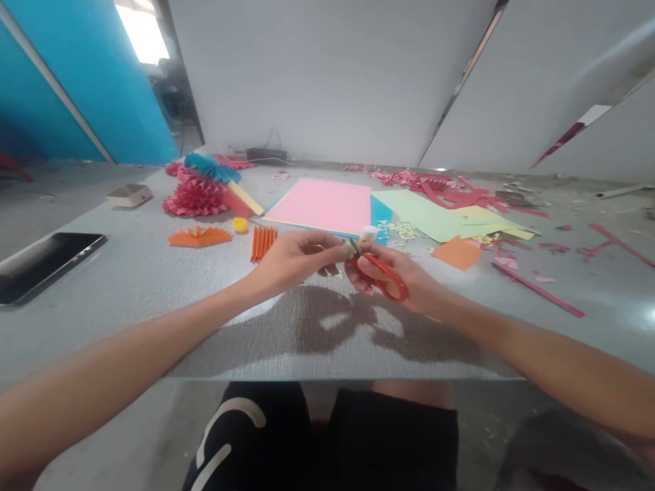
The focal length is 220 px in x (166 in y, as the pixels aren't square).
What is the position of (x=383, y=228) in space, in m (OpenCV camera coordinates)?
(0.118, -0.049, 0.476)

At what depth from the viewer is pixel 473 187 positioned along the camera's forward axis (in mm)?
789

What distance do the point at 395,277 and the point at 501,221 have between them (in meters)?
0.493

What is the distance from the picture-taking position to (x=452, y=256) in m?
0.427

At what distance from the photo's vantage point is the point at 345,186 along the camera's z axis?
67.1cm

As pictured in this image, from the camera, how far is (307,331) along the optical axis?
265mm

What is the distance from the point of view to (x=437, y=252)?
430 mm

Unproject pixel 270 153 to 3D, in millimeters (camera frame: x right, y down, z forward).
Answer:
(-198, -422, 742)

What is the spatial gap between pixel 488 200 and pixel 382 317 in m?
0.654

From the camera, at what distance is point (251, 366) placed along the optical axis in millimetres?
225

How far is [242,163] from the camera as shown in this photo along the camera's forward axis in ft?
2.388

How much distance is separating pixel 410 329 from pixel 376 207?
39.9 centimetres

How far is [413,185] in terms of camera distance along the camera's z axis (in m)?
0.727

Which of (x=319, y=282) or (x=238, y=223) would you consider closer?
(x=319, y=282)

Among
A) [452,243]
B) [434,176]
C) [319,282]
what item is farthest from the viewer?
[434,176]

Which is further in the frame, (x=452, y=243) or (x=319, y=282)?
(x=452, y=243)

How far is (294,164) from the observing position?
2.603ft

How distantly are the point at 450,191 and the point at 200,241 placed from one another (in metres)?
0.745

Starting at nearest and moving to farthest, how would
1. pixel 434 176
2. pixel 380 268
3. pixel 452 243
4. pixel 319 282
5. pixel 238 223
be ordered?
pixel 380 268
pixel 319 282
pixel 238 223
pixel 452 243
pixel 434 176

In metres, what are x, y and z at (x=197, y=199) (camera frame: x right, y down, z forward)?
(-0.270, -0.127, 0.438)

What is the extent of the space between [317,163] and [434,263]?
2.190ft

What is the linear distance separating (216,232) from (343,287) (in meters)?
0.265
